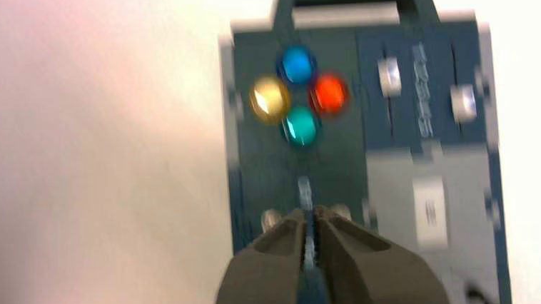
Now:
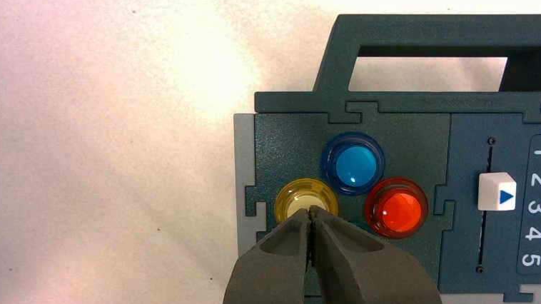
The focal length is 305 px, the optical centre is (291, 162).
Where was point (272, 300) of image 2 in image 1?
on the gripper
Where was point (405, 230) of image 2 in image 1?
[334, 105]
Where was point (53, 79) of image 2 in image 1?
[94, 59]
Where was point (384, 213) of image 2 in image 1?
[320, 97]
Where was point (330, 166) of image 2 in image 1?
[282, 71]
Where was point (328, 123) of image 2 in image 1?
[279, 44]
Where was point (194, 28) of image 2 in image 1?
[193, 18]
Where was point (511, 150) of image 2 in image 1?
[398, 53]
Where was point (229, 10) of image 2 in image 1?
[217, 5]
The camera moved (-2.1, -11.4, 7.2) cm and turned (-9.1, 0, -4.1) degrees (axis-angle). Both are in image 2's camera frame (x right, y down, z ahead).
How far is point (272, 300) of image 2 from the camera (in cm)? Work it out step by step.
Same point in image 1: it moves with the camera, so can't triangulate
Estimated depth ≈ 7.0 cm
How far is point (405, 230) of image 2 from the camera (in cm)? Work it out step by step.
Same point in image 1: (334, 105)
Lens distortion: small
Corrected for the turn = (334, 105) rotated by (9.1, 0, 4.1) degrees = (342, 56)
Disparity in y = 56 - 230 = -174 px
Pixels from centre = 56 - 162 = -106 px
Depth = (focal length × move down - pixels from centre × move ahead) / disparity = (305 × (-11.4) - (-106) × 7.2) / (-174) = (-3477 - (-763.2)) / (-174) = -2713.8 / (-174) = 15.6 cm
